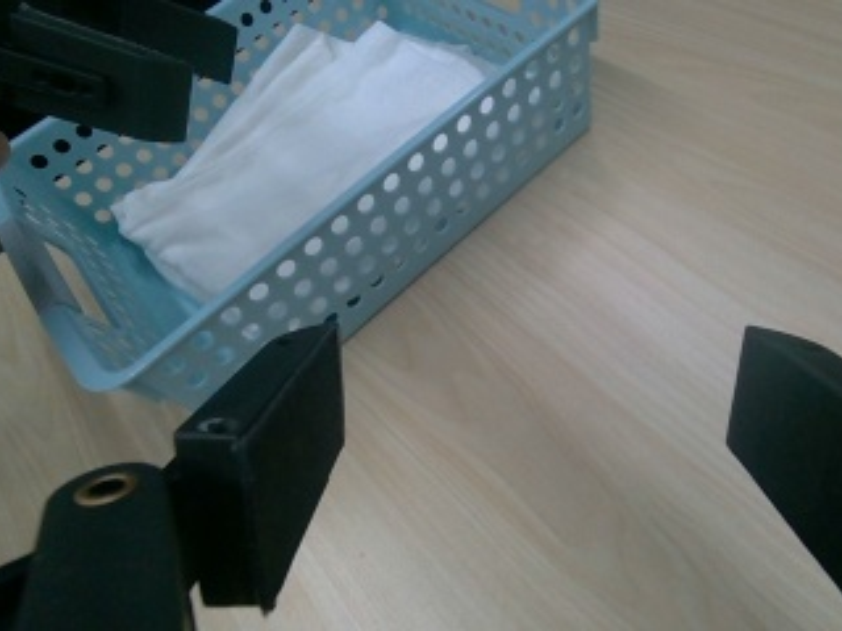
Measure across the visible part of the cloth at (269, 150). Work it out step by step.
Real span ≈ 22.1 cm
Endpoints: (146, 250), (410, 37)
Span in pixels = √((410 − 146)² + (250 − 37)²) = 339 px
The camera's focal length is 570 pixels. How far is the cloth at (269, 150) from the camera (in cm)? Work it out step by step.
Depth = focal length × real span / span in pixels = 570 × 22.1 / 339 = 37.2 cm
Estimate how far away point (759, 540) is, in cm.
21.7
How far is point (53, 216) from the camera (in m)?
0.337
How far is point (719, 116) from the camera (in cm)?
33.1
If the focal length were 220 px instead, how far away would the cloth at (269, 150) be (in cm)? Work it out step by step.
Depth = focal length × real span / span in pixels = 220 × 22.1 / 339 = 14.3 cm
